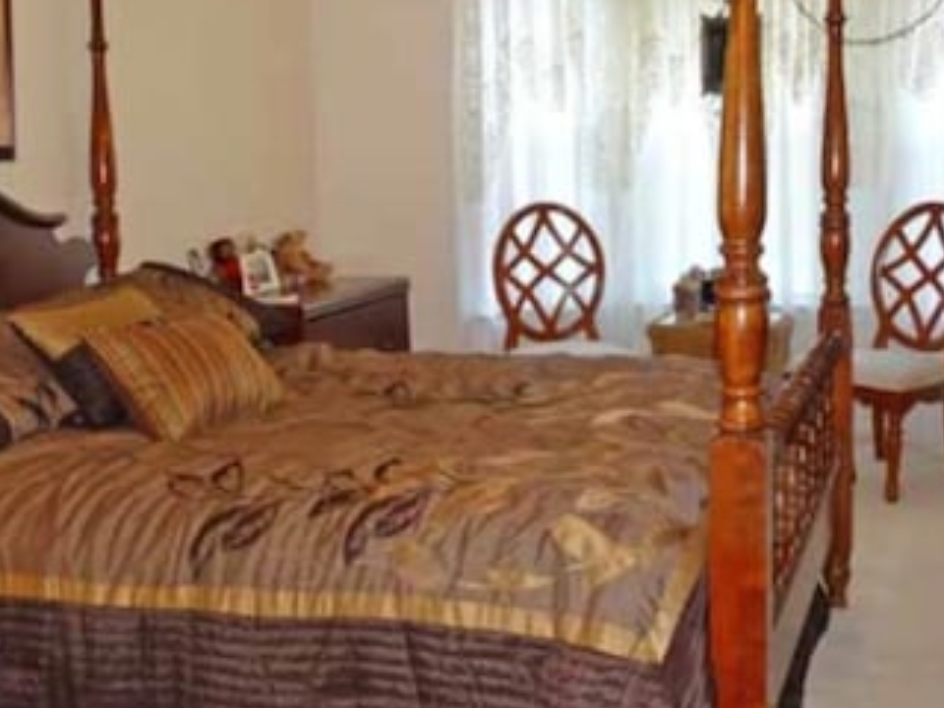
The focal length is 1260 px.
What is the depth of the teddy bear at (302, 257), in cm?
471.9
